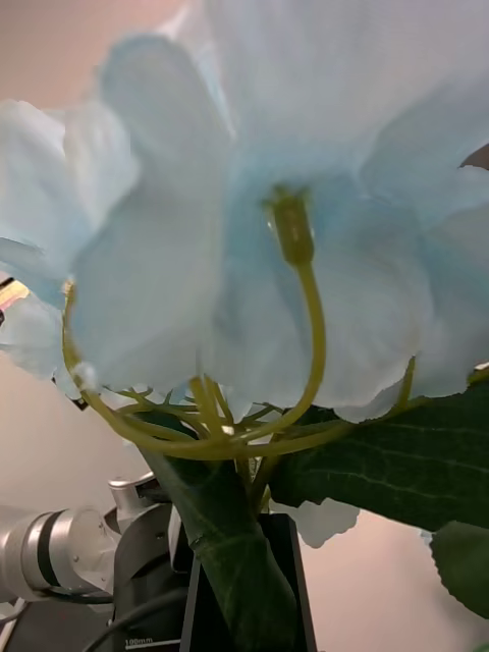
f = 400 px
depth from camera for the spot at (384, 566)
Round it. Reply in plain English.
Answer: The spot at (384, 566) appears at a camera distance of 0.4 m.
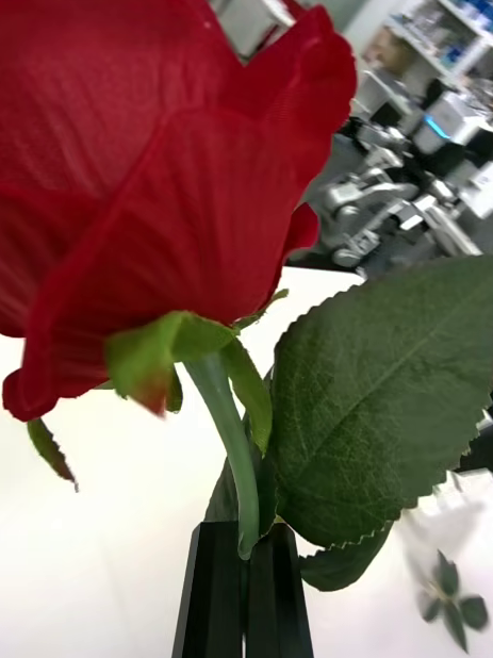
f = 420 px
depth from camera for the spot at (466, 169)
Round it. Reply in plain English.
Answer: The spot at (466, 169) appears at a camera distance of 1.9 m.
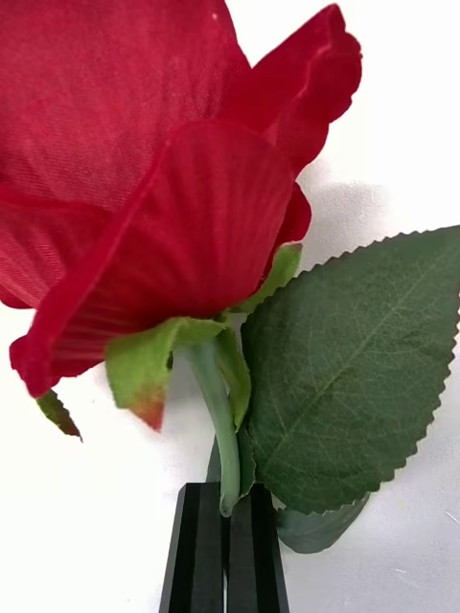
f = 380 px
depth from camera for the spot at (263, 479)
Round it. Reply in plain English.
Answer: The spot at (263, 479) appears at a camera distance of 0.1 m.
